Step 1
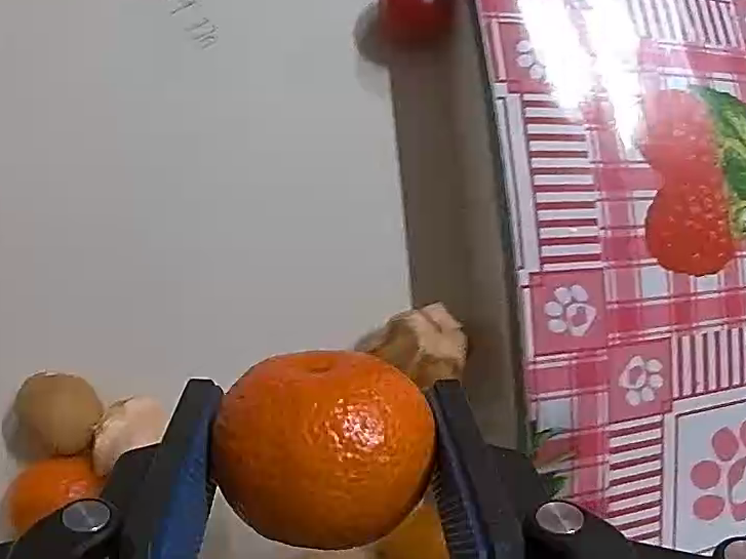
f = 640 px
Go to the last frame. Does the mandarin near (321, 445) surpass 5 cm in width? No.
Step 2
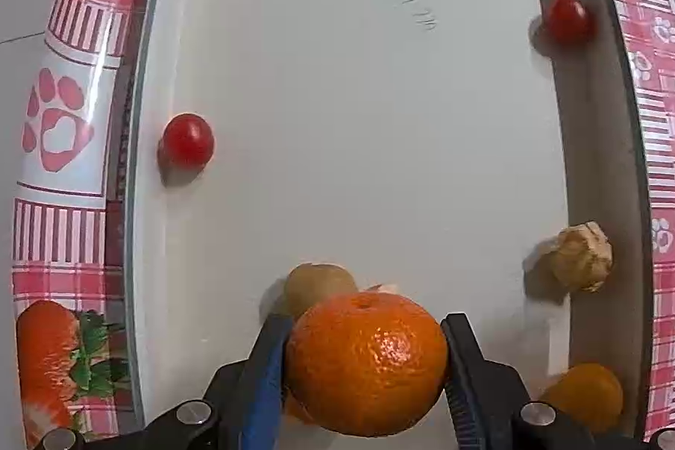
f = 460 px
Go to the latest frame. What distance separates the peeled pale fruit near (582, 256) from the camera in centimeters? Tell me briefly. The peeled pale fruit near (582, 256) appears at a camera distance of 17.7 cm.
